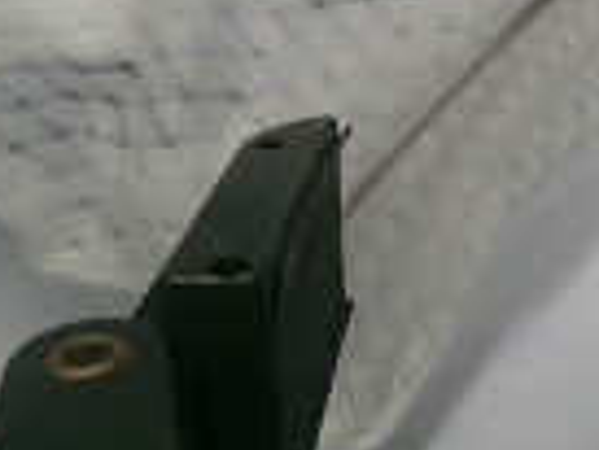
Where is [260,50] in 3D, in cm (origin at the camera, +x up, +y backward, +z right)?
(3.0, -16.3, -0.6)

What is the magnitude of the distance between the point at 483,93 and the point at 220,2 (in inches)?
2.40

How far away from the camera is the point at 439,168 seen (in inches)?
7.50

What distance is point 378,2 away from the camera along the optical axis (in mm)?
165

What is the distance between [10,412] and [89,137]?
3.88 inches

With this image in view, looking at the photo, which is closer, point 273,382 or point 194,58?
point 273,382

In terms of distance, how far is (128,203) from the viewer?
16.4 cm

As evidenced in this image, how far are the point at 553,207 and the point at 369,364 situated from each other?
0.052 m

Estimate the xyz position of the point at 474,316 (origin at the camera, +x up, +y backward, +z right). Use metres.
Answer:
(-0.018, -0.188, 0.035)

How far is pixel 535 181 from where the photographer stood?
0.194 metres

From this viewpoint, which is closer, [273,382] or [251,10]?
[273,382]

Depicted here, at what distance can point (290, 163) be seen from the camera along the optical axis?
0.093m

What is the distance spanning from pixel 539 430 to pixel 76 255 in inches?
3.55

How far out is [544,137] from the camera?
19.5 centimetres

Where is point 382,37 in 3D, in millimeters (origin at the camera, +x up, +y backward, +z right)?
(33, -166, 15)

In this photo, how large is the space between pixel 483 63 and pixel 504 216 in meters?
0.032

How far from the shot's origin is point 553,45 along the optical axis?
197 mm

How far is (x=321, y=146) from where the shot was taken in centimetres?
9.7

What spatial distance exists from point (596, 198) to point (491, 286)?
0.101 ft

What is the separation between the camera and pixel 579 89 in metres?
0.198
